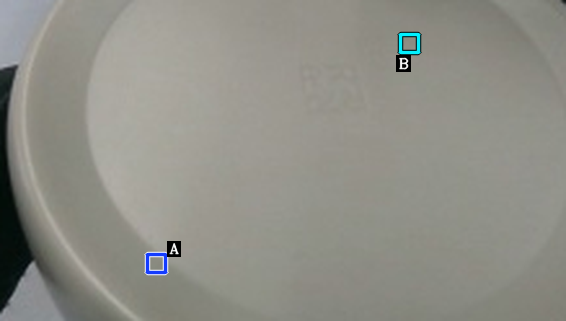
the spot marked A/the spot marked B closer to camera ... spot marked A
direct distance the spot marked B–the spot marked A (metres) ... 0.05
